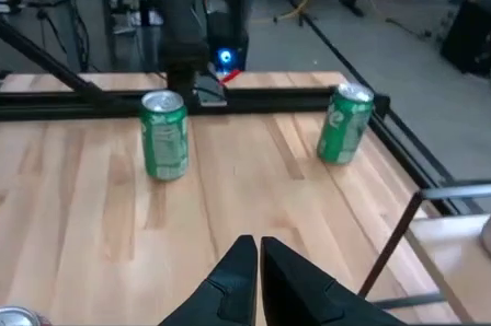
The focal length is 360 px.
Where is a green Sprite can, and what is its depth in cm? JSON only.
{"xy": [163, 109], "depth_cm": 46.4}
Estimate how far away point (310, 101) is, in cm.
72.9
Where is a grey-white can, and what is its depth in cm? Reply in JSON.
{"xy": [6, 317], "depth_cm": 24.5}
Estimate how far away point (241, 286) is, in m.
0.072
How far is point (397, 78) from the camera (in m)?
2.793
